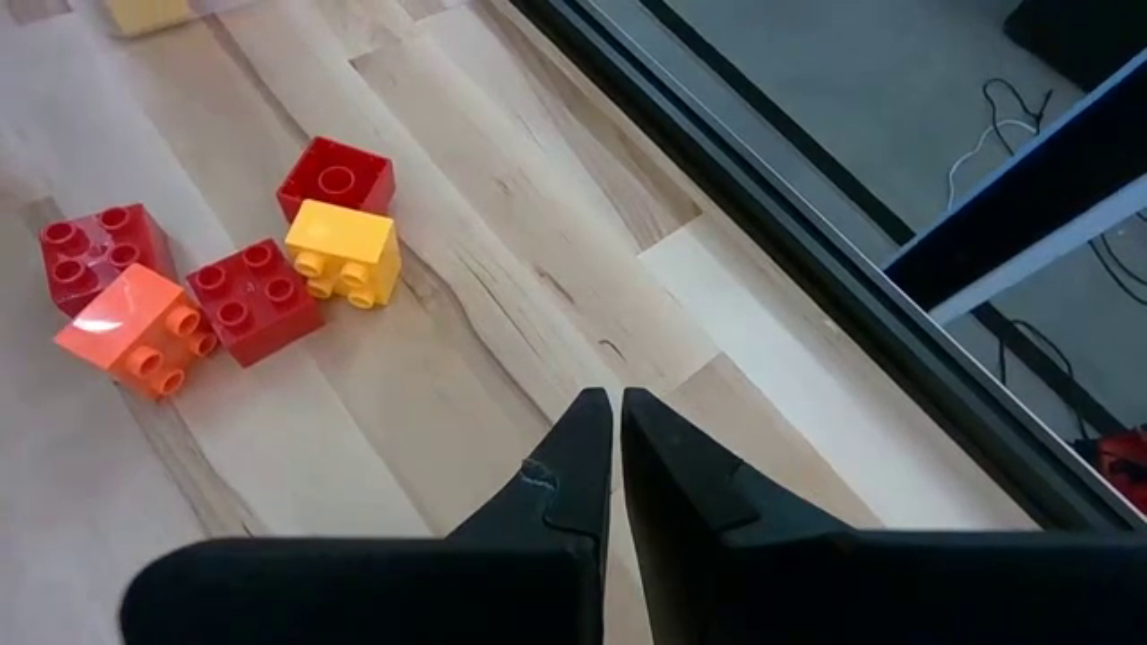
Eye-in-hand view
Question: Which direction, right or left as seen in the image, should the yellow block near 341,239 be nudged to get it closer to the orange block near 140,334?
A) right
B) left
Answer: B) left

Question: Looking at a see-through print of this image from the printed side, is the yellow block near 341,239 to the left or right of the orange block near 140,334?
A) right
B) left
Answer: A) right

